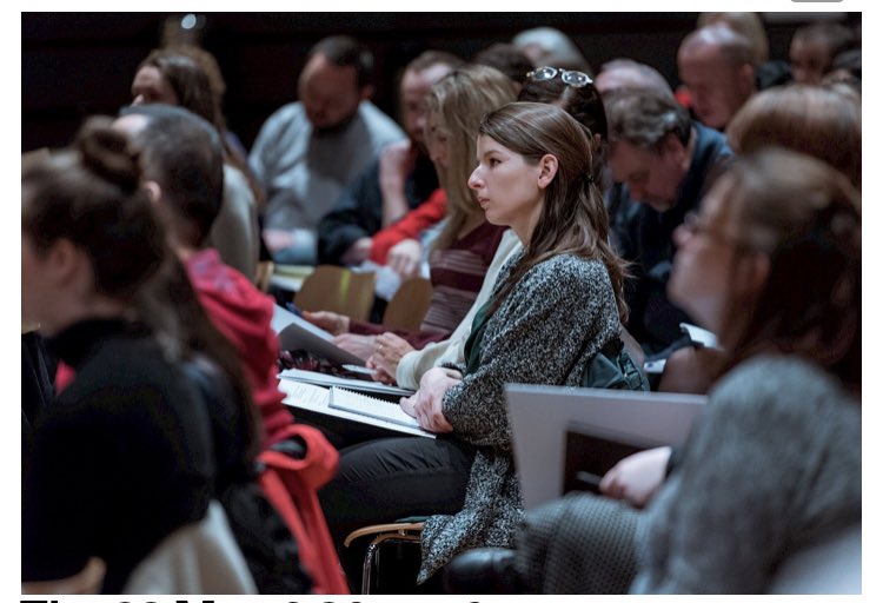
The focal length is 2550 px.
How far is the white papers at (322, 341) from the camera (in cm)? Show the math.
Endpoints: (273, 316), (364, 366)
Actual span ≈ 25.3 cm
Span in the image = √((364 − 273)² + (366 − 316)²) = 104 px
Depth = focal length × actual span / span in the image = 2550 × 25.3 / 104 = 620.3 cm
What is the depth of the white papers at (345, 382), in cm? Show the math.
Endpoints: (281, 372), (412, 394)
Actual span ≈ 30.5 cm
Span in the image = √((412 − 281)² + (394 − 372)²) = 133 px
Depth = focal length × actual span / span in the image = 2550 × 30.5 / 133 = 584.8 cm
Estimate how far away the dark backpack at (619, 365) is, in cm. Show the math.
Endpoints: (580, 383), (649, 383)
Actual span ≈ 13.8 cm
Span in the image = 649 − 580 = 69 px
Depth = focal length × actual span / span in the image = 2550 × 13.8 / 69 = 510.0 cm
